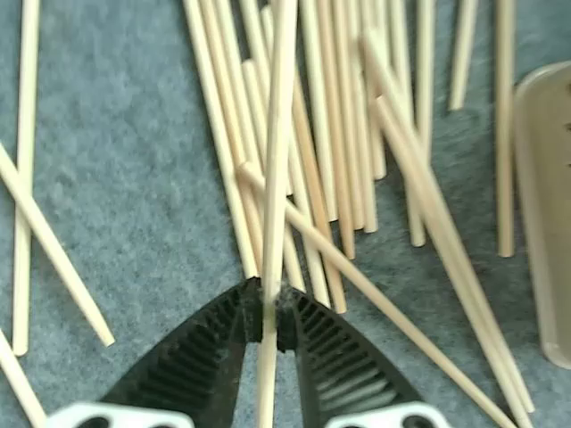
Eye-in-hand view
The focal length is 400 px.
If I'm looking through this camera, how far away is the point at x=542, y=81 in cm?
17.1

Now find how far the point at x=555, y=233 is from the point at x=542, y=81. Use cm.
6.5

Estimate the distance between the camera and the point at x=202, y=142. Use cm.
17.1

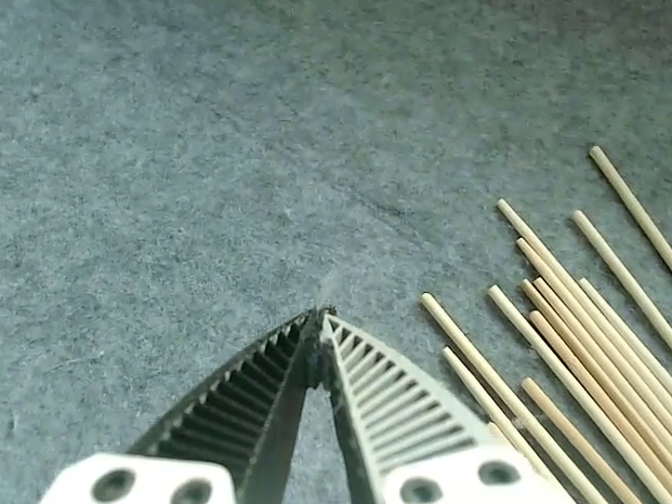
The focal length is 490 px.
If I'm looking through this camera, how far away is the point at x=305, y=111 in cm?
28.6

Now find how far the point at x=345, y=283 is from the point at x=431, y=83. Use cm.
14.0

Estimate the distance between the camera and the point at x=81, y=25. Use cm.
31.3

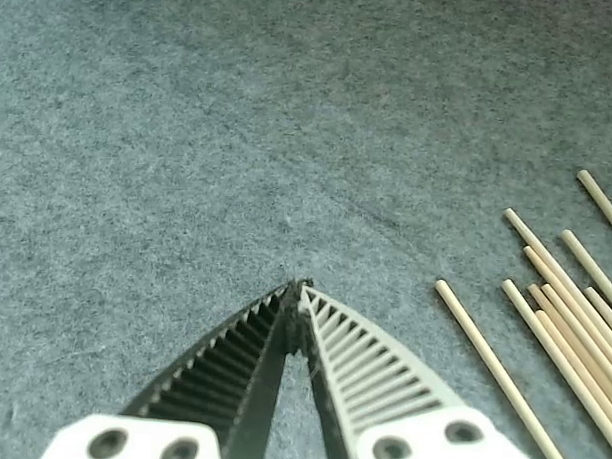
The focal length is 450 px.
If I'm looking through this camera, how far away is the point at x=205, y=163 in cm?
26.8

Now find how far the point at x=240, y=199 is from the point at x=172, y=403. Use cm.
17.8

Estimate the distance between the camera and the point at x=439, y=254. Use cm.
23.9

